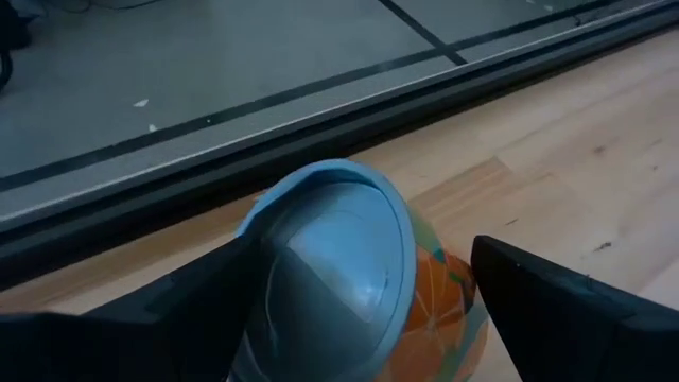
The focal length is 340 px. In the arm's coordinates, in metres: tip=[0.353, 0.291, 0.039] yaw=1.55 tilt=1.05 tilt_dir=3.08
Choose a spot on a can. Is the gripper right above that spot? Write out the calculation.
Can: at (340, 277)
Where the gripper would land: (373, 254)
Gap right in the image ~ -0.012 m
Gap up in the image ~ -0.014 m
Image right, in the arm's axes = (cos(yaw), sin(yaw)) = (cos(1.55), sin(1.55)) = (0.021, 1.000)
Image up, in the arm's axes = (-sin(yaw), cos(yaw)) = (-1.000, 0.021)
Move = gap right * image right + gap up * image up = -0.012 * (0.021, 1.000) + (-0.014) * (-1.000, 0.021) = (0.014, -0.012) m
Target = tip + move = (0.353, 0.291) + (0.014, -0.012) = (0.367, 0.279) m
Length of the move = sqrt(0.014**2 + (-0.012)**2) = 0.018 m
Lined up (within 0.02 m)? 0.018 < 0.02, so yes
